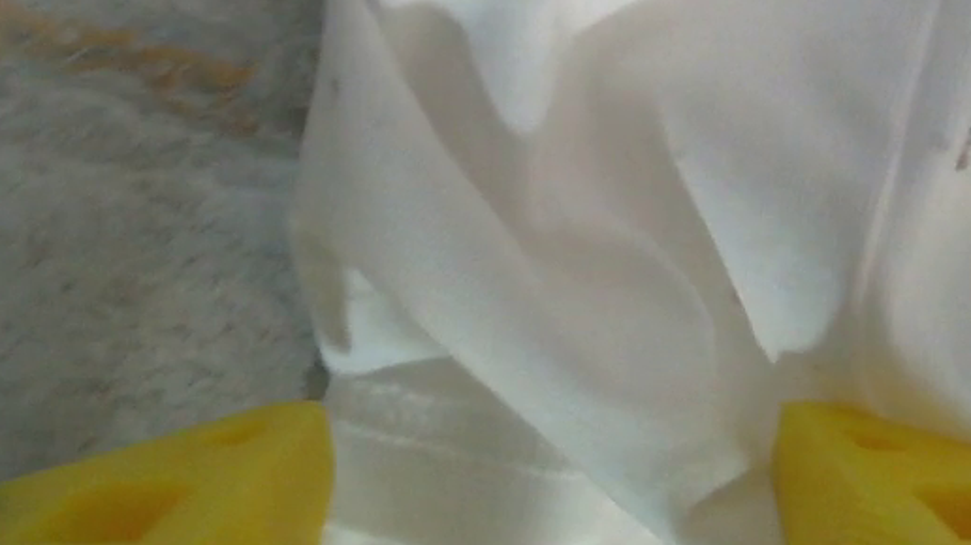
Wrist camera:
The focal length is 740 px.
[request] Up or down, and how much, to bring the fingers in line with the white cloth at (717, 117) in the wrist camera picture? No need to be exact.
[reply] Up 4 cm.
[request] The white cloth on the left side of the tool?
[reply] No.
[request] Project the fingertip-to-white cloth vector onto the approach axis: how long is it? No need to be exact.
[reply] Around 1 cm.
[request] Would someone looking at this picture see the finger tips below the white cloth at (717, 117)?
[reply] Yes.
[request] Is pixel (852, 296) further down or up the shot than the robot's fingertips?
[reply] Up.
